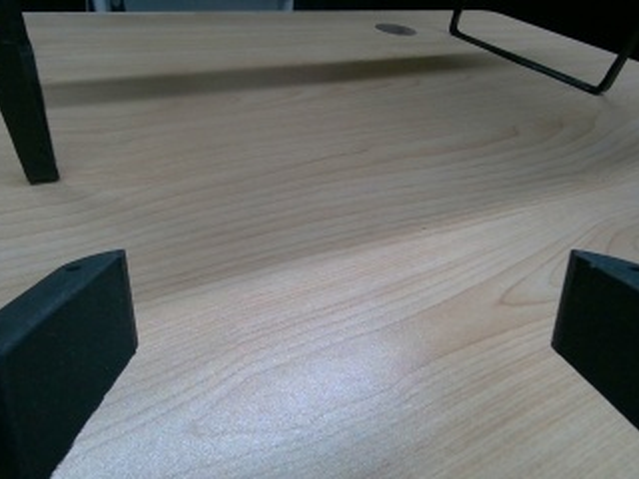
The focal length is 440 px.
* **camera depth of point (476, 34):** 432 mm.
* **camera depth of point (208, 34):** 322 mm.
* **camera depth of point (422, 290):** 139 mm.
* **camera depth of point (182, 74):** 253 mm.
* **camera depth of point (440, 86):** 298 mm.
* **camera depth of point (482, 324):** 131 mm.
